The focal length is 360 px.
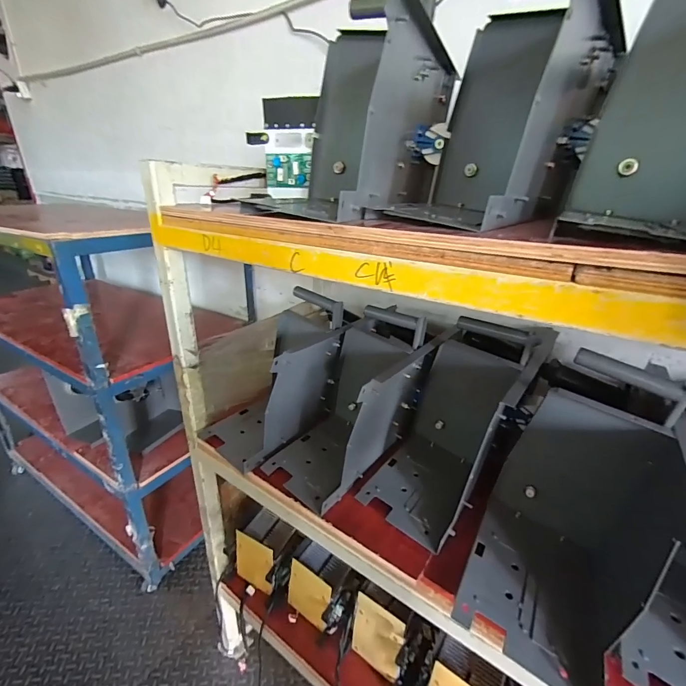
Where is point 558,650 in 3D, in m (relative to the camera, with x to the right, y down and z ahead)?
(0.273, 0.389, 0.458)

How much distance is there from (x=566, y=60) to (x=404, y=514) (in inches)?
27.00

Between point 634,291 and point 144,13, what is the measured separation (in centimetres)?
226.4

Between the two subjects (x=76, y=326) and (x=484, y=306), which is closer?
(x=484, y=306)

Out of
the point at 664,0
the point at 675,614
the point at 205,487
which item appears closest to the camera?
the point at 664,0

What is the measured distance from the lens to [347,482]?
672 millimetres

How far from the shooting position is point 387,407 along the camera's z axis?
705mm

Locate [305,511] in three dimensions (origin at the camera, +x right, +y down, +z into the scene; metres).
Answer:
(-0.069, 0.307, 0.662)

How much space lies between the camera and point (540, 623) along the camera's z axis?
1.583ft

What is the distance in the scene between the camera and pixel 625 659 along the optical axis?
44.3 cm

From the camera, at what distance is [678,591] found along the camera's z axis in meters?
0.51

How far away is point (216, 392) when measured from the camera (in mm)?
867

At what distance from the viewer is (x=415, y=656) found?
830 millimetres

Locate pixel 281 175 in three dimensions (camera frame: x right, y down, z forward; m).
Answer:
(-0.126, -0.345, 0.744)

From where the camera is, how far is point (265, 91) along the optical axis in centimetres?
146.9

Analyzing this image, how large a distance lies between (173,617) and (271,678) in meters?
0.46

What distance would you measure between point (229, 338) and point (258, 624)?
764 mm

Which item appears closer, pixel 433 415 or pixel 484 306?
pixel 484 306

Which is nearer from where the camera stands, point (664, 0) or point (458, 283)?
point (458, 283)

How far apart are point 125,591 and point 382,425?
146.5 centimetres

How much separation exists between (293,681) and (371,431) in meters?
1.12

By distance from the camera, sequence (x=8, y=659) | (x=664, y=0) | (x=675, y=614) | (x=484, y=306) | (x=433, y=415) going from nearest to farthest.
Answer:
(x=484, y=306) < (x=664, y=0) < (x=675, y=614) < (x=433, y=415) < (x=8, y=659)

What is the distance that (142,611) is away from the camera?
1.42 m
